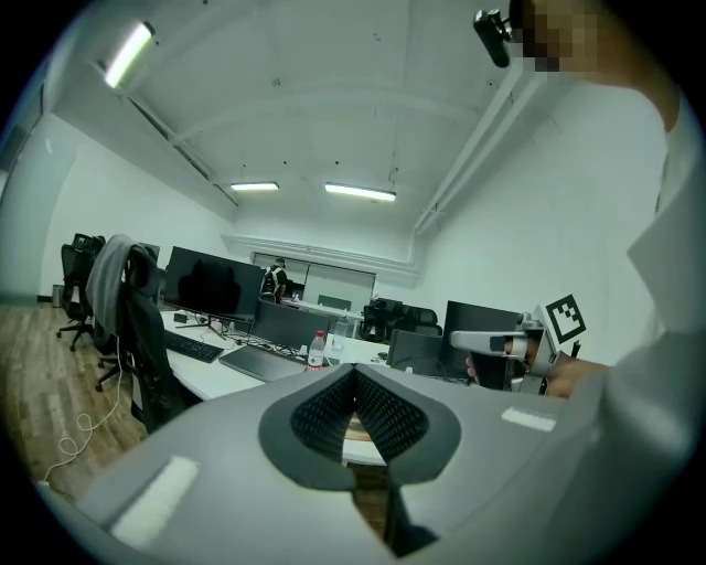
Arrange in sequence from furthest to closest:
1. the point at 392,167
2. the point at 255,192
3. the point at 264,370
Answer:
the point at 255,192, the point at 392,167, the point at 264,370

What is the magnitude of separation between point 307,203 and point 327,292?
2488mm

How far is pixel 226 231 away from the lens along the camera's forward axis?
416.6cm

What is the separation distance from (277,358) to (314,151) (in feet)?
10.530

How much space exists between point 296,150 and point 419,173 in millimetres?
2260

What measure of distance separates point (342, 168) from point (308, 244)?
5.850ft

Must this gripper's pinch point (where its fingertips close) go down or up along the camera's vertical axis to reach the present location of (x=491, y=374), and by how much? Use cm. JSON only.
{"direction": "down", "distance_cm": 8.0}

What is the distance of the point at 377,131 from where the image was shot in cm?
192.2

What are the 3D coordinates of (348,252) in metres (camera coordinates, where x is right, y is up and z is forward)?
(-0.087, 0.643, 3.582)

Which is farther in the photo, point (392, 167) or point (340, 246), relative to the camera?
point (340, 246)

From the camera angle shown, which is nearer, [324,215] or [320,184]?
[320,184]

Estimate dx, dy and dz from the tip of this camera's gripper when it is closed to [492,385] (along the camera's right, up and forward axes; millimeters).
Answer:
(192, -95, 61)

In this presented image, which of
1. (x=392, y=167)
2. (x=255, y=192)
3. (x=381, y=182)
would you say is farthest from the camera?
(x=255, y=192)

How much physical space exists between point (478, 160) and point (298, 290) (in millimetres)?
4392

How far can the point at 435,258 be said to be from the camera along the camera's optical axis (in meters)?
3.168

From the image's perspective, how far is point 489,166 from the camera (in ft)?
5.227

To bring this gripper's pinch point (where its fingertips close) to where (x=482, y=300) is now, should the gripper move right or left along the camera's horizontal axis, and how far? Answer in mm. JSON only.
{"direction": "right", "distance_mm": 1486}

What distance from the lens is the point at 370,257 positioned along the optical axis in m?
3.546

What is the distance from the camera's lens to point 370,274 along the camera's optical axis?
421.9cm

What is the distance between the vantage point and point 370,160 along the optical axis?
2.504m

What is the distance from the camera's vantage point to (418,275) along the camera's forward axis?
12.693ft

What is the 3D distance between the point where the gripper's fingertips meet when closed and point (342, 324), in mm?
1047

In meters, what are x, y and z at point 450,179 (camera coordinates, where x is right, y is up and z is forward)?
(1.309, 1.360, 1.812)

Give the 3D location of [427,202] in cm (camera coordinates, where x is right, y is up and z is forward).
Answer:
(161.7, 169.9, 319.0)

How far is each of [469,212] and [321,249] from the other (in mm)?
2965

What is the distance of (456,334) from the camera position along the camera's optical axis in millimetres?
210

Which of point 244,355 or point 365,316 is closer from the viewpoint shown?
point 244,355
